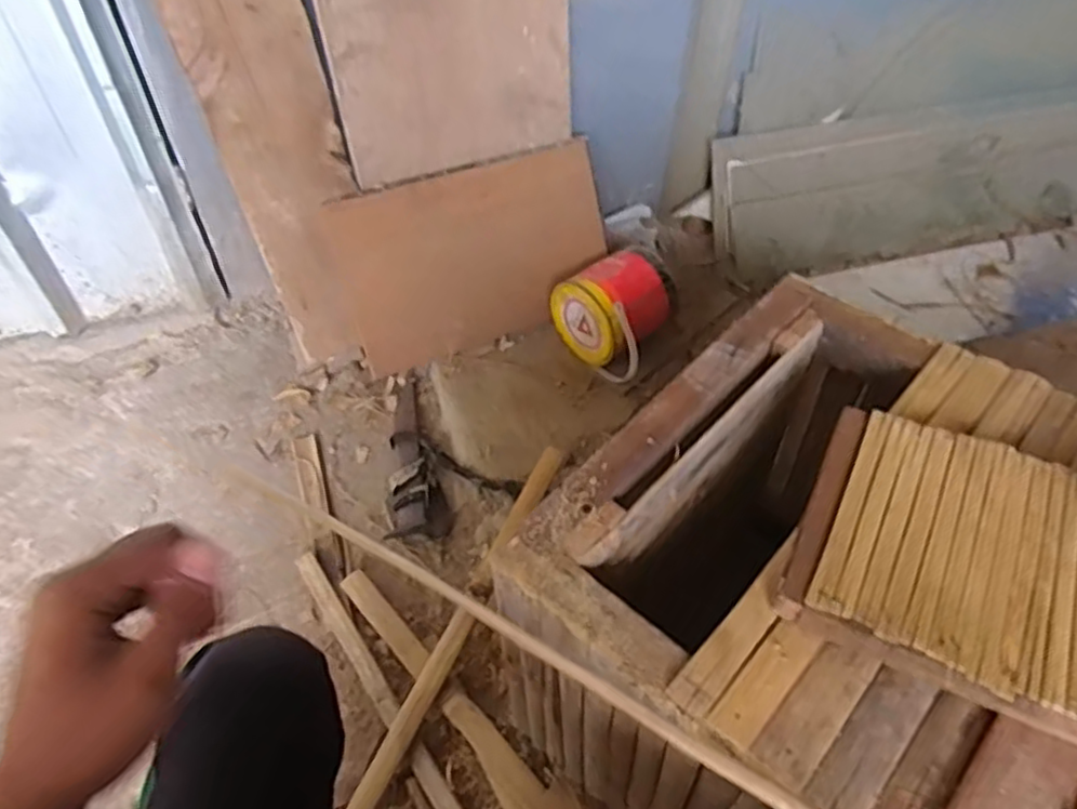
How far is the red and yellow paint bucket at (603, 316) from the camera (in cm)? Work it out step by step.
Edge pixels: (649, 254), (575, 357)
Actual size ≈ 21.7 cm
Size in pixels = √((649 - 575)² + (357 - 254)²) = 127 px
Focal length ≈ 750 px
Distance = focal length × actual size / size in pixels = 750 × 21.7 / 127 = 128.1 cm
